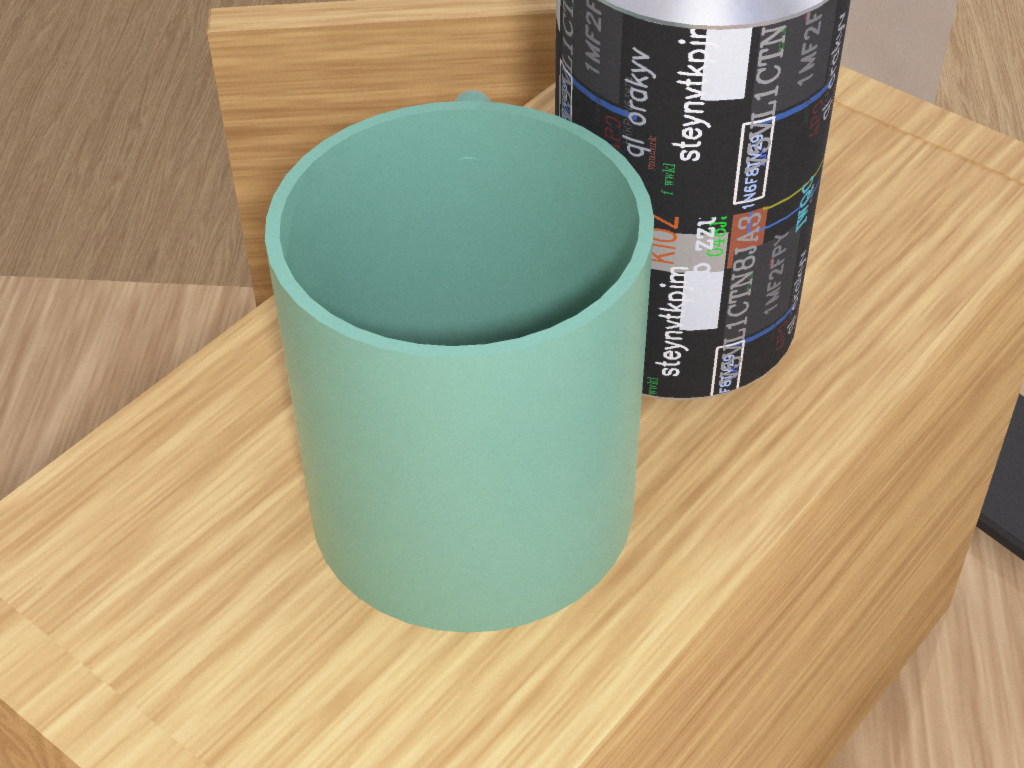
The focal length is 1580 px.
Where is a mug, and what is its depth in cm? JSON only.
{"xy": [465, 432], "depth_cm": 31.4}
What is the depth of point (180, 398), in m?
0.416
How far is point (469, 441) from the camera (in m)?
0.316
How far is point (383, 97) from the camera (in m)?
0.559
